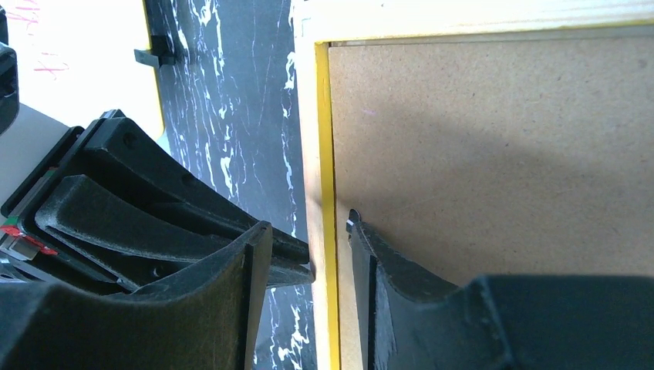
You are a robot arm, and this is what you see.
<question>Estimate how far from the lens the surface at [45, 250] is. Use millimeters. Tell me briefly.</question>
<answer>Roughly 130mm from the viewpoint.</answer>
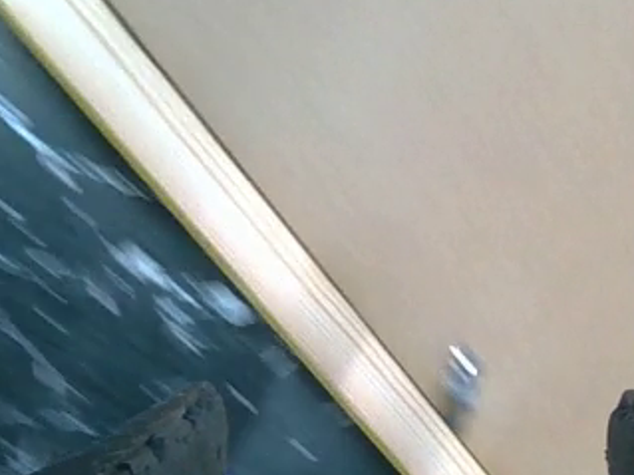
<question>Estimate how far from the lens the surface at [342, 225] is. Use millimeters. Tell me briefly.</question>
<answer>Roughly 209mm from the viewpoint.</answer>
